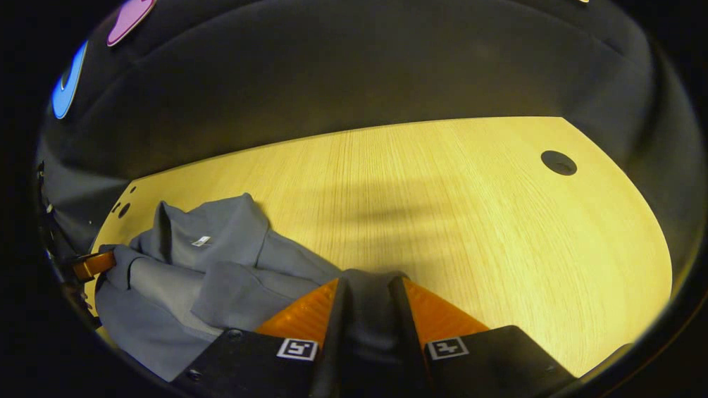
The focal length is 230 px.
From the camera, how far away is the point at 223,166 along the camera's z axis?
326 millimetres

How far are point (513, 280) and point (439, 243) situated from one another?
0.239ft

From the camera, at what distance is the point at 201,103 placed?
23.9 centimetres

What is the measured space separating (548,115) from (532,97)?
72 mm

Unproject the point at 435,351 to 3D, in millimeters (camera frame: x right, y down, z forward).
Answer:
(30, 67, 63)

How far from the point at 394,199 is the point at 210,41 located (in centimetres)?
29.3

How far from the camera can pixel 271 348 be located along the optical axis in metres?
0.07

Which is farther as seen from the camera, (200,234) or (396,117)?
(396,117)

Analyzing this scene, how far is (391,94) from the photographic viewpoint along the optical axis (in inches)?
10.20

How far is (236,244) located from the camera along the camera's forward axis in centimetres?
20.1

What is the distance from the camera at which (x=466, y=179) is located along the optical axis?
0.22 meters

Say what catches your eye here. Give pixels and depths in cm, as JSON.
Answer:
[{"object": "dark round cap", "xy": [559, 163], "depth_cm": 19.6}]

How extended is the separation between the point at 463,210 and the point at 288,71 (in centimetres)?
25.6

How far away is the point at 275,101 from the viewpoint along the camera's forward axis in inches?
10.24

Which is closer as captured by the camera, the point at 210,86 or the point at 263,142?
the point at 210,86

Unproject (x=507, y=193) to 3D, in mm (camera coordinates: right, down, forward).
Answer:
(155, -4, 191)

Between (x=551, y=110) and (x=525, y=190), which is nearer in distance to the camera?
(x=525, y=190)

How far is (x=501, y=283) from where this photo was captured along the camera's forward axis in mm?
134
